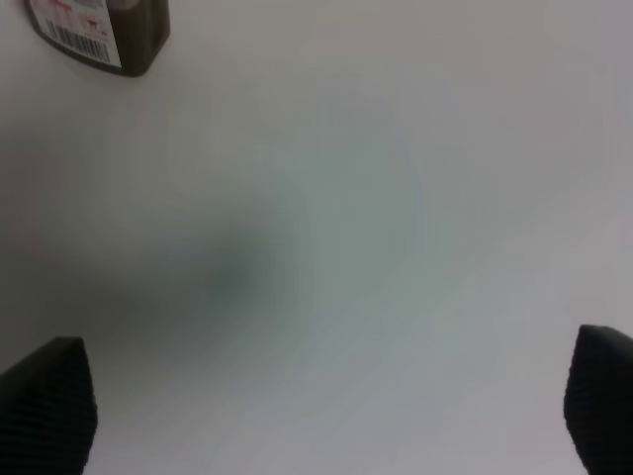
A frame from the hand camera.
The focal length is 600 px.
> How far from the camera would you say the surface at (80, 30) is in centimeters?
24 cm.
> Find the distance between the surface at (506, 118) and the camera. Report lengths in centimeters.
30 cm.
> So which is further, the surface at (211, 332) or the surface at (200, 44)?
The surface at (200, 44).
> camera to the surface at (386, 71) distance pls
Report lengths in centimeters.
30 cm.
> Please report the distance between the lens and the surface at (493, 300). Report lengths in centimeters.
27 cm.
